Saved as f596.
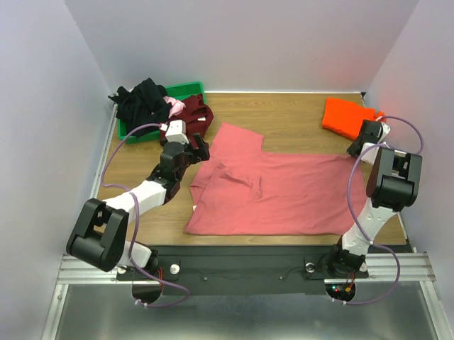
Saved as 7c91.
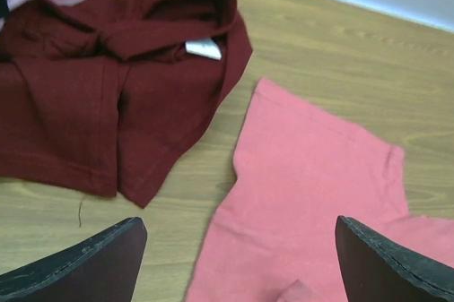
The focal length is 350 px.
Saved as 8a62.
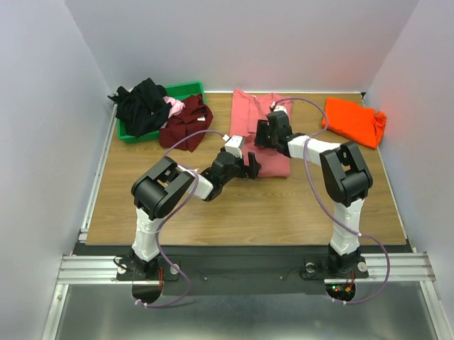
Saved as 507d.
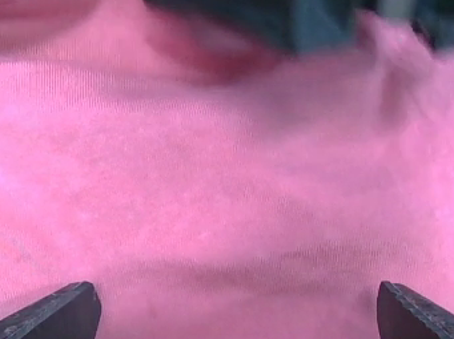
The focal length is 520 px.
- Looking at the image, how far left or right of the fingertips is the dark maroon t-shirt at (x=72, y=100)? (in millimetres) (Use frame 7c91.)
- 116 millimeters left.
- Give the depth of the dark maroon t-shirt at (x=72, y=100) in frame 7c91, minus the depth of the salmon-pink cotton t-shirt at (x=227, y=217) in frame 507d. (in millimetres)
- 66 millimeters.
